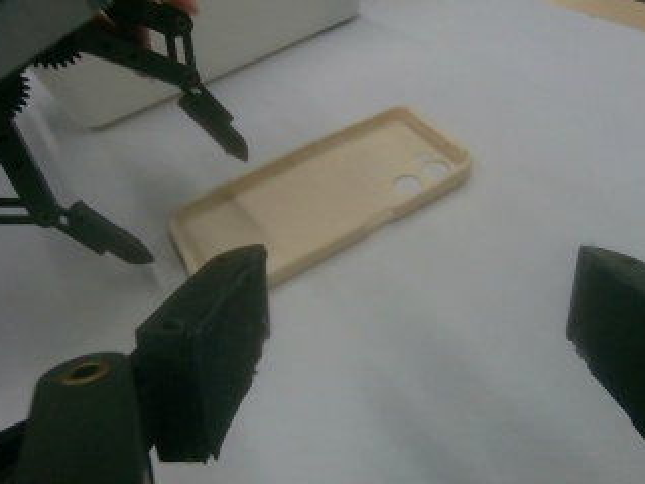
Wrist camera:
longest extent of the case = 6.7 inches
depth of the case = 10.3 inches
